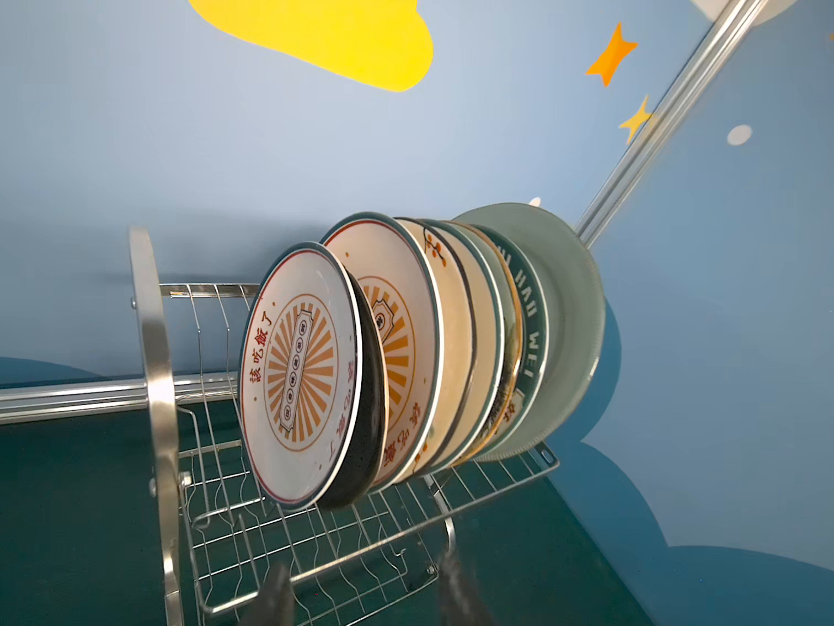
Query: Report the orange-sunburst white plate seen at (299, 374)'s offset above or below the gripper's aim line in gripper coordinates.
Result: 0.052m down
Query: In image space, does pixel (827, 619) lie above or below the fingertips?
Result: below
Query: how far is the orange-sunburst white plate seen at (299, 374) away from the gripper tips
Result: about 0.194m
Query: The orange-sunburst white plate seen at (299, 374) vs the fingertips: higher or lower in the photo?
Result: higher
